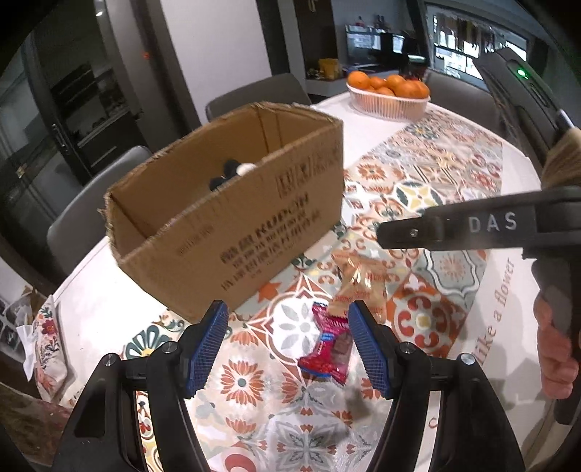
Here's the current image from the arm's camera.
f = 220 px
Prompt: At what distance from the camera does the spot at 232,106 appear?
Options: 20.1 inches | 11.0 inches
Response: 20.1 inches

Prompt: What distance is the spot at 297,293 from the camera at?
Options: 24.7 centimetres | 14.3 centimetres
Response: 24.7 centimetres

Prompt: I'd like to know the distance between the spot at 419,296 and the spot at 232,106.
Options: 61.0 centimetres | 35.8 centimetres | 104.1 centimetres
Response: 61.0 centimetres

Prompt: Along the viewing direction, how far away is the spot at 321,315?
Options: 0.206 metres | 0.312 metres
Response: 0.206 metres

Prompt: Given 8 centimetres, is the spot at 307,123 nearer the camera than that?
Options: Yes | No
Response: No

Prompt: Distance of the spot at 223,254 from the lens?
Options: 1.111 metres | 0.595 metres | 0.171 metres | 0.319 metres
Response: 0.171 metres

